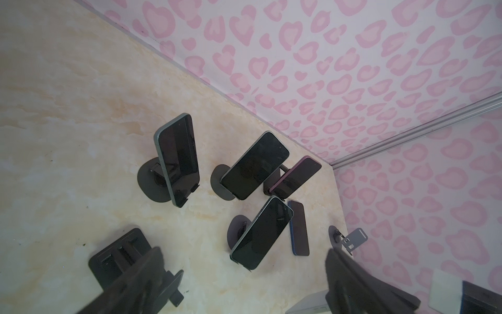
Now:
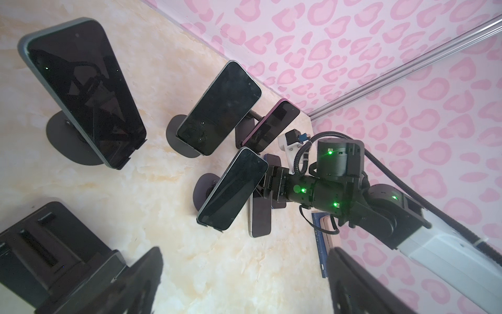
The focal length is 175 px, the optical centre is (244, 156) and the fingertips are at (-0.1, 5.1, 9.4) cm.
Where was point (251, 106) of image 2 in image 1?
[281, 163]
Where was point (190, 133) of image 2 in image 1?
[231, 181]
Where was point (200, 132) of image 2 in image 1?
[239, 181]
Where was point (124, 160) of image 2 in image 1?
[183, 200]
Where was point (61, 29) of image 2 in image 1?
[173, 123]
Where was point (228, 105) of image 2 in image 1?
[262, 162]
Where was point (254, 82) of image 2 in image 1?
[283, 145]
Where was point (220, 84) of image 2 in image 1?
[257, 147]
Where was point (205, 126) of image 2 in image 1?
[243, 177]
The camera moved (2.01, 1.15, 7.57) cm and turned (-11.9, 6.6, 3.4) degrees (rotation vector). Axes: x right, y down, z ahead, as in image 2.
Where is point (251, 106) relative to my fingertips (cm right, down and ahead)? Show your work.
Same point in image 1: (281, 163)
Lens distortion: small, but non-square pixels can throw off triangulation
Estimated depth: about 28.9 cm
Right of the camera: about 1.2 cm
Down from the camera: about -7.8 cm
From the fingertips = (right, down, depth) - fingertips = (1.2, -7.8, 28.9) - (-0.1, 5.1, 9.4) = (1.3, -12.9, 19.5) cm
Between the fingers? no
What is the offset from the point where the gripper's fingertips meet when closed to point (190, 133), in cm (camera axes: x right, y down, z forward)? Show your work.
Same point in image 1: (231, 181)
Lens distortion: small
Corrected for the turn = (231, 181) rotated by (11.9, -6.6, -3.4) degrees = (211, 146)
Parallax in x = 211 - 190 = 21 px
Pixels from centre = 211 - 244 = -33 px
Depth = (focal length * move right - pixels from centre * move ahead) / parallax = (175 * 2.01 - (-33) * 7.57) / 21 = (351.75 - (-249.81)) / 21 = 601.56 / 21 = 28.6 cm
Right of the camera: about -8.8 cm
Down from the camera: about -3.6 cm
From the fingertips = (right, down, depth) - fingertips = (-8.8, -3.6, 28.6) - (-0.1, 5.1, 9.4) = (-8.7, -8.7, 19.2) cm
Between the fingers? no
